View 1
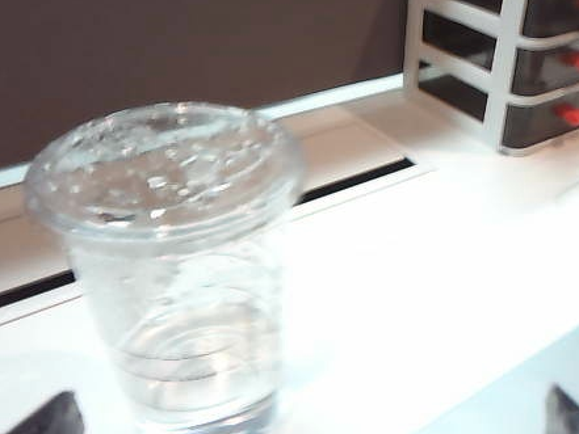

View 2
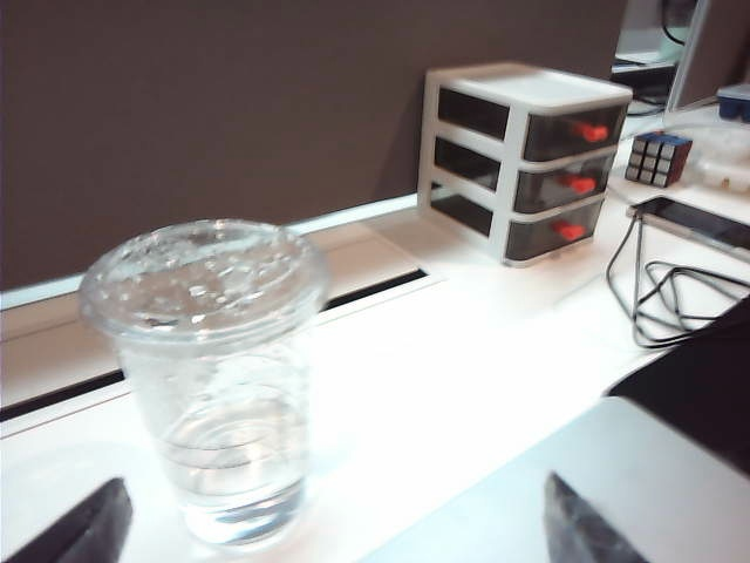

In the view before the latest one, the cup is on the left.
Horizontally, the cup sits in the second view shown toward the left.
